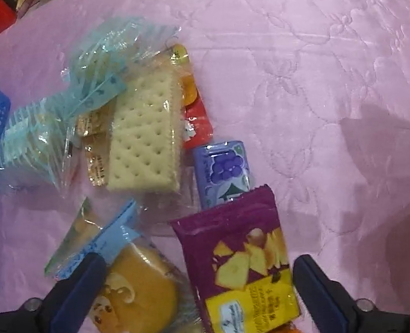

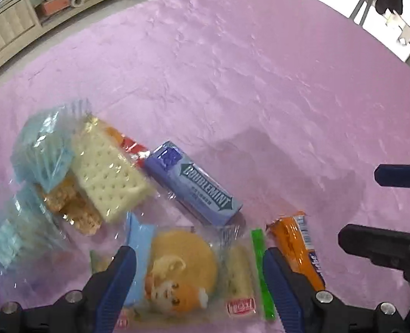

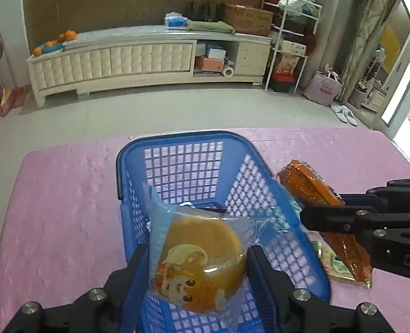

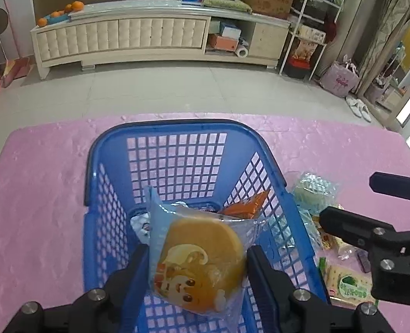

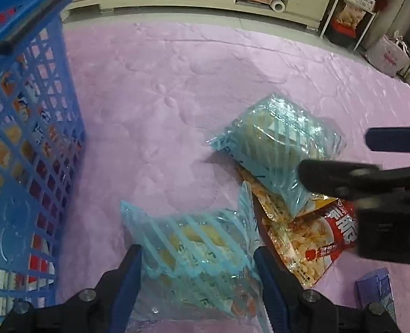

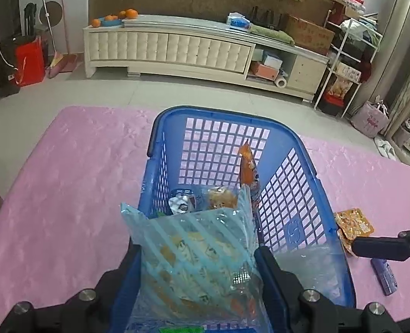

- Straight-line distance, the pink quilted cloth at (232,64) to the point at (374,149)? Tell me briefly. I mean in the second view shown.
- Estimated: 15.9cm.
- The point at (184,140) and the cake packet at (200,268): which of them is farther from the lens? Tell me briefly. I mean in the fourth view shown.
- The farther one is the point at (184,140).
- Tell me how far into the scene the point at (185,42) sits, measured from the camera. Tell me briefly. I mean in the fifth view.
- Roughly 24.3cm from the viewpoint.
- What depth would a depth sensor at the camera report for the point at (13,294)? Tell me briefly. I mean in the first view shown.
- It's 14.6cm away.
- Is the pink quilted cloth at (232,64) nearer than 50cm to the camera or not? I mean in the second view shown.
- Yes
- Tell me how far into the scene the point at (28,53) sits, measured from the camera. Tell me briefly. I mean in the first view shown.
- The depth is 21.8cm.
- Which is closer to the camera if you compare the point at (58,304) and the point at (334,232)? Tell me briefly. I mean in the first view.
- Pretty sure it's the point at (58,304).
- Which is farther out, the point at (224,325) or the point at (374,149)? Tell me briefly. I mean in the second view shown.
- The point at (374,149) is farther.
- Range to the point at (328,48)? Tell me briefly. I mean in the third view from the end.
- About 142.3cm.
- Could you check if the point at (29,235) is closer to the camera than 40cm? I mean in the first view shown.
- Yes
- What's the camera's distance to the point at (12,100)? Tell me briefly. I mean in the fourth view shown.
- About 103.4cm.
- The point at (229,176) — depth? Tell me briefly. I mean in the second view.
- Estimated at 16.2cm.
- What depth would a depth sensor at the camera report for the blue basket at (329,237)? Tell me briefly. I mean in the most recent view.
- Around 18.9cm.
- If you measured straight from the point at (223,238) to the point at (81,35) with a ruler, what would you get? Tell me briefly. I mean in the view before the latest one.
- Approximately 30.3cm.
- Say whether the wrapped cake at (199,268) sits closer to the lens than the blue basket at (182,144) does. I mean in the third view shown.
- Yes
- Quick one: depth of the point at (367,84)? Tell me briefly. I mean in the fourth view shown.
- It's about 157.0cm away.
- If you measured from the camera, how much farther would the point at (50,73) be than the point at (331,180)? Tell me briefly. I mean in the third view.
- That's about 70.6cm.
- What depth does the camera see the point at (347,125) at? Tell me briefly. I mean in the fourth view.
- I'd say 51.3cm.
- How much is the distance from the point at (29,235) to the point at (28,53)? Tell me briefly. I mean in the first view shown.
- The distance is about 23.4cm.
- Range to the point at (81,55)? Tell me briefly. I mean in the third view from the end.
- Roughly 117.1cm.
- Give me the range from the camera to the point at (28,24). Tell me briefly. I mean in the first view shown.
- Roughly 22.9cm.
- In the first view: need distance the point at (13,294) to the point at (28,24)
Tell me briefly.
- Just about 35.9cm.
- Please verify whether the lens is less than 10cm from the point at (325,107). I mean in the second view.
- No
